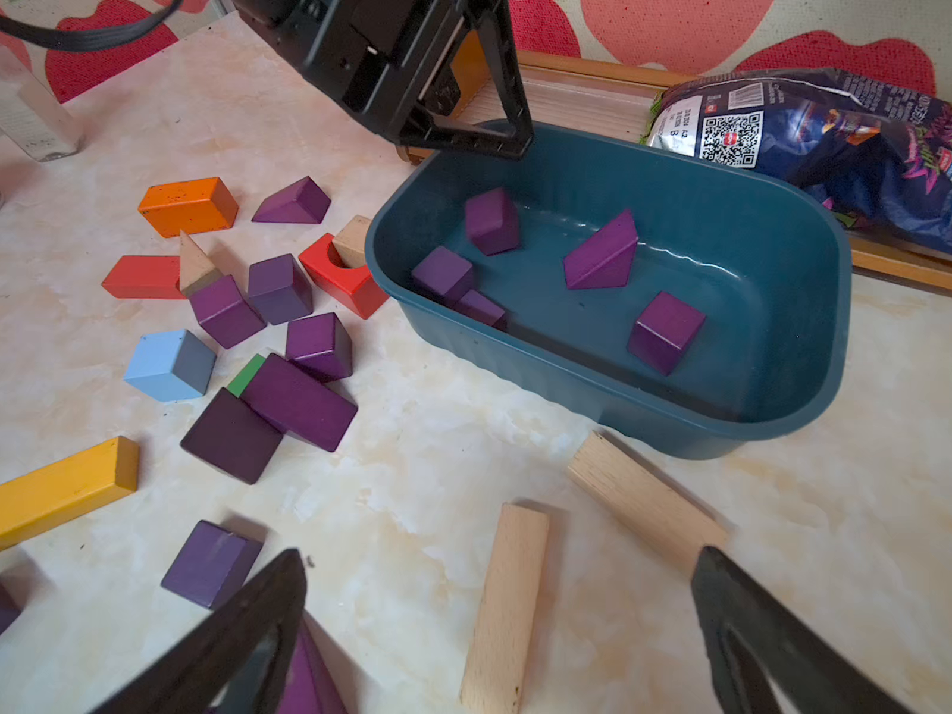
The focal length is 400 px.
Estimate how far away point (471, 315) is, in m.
0.254
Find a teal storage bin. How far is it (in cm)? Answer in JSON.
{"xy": [744, 249], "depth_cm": 26.1}
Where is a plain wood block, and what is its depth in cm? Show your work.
Location: (498, 650)
Edges: (480, 606), (534, 615)
Size in pixels = √((534 - 480)² + (615 - 606)²) = 55 px
Actual size ≈ 2.4 cm
Depth = focal length · actual size / size in pixels = 400 · 2.4 / 55 = 17.5 cm
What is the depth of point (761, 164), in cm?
24.5
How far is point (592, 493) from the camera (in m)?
0.206
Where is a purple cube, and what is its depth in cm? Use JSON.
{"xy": [668, 323], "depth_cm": 22.7}
